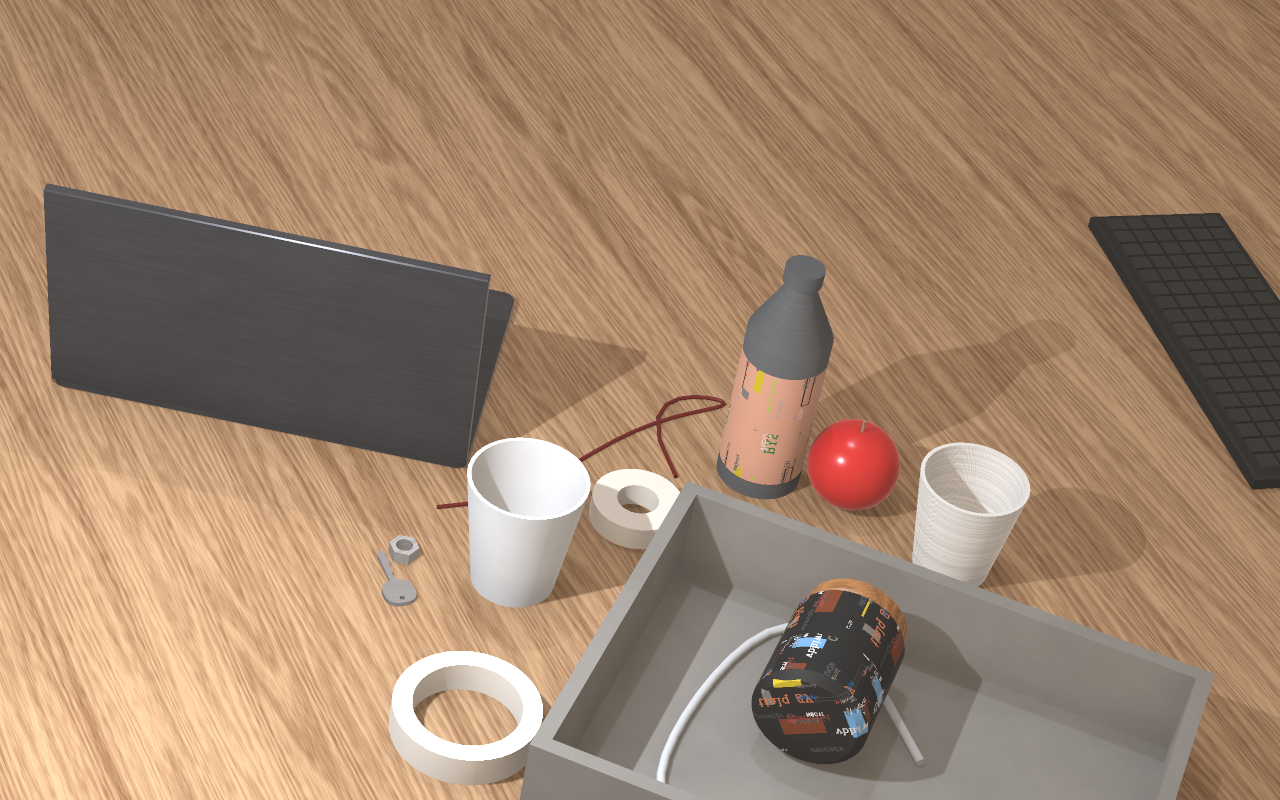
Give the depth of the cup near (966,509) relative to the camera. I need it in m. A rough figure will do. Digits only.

2.1

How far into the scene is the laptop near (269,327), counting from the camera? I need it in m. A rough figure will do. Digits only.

2.0

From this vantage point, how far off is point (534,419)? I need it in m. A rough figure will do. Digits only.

2.2

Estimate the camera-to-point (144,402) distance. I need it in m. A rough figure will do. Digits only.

2.1

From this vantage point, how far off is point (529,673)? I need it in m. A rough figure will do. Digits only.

1.9

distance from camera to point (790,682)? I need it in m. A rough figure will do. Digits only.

1.9

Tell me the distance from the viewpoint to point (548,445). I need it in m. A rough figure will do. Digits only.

2.0

